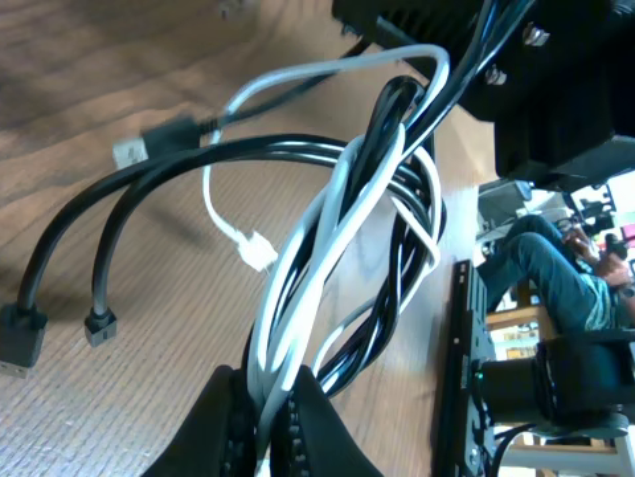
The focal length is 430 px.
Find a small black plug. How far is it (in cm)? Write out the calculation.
Pixel: (20, 325)
Edges: (8, 373), (24, 311)
Span in the image = sqrt((24 - 8)^2 + (373 - 311)^2) = 64 px
Actual span ≈ 2.6 cm
Distance = focal length * actual span / span in the image = 430 * 2.6 / 64 = 17.5 cm
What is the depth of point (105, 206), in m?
0.22
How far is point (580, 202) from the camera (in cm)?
234.0
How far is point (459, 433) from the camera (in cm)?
40.6
